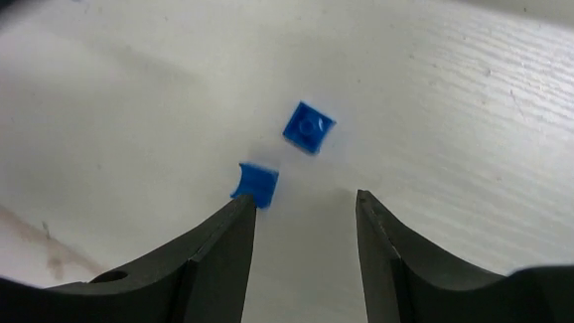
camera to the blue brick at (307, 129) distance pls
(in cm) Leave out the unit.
16.1
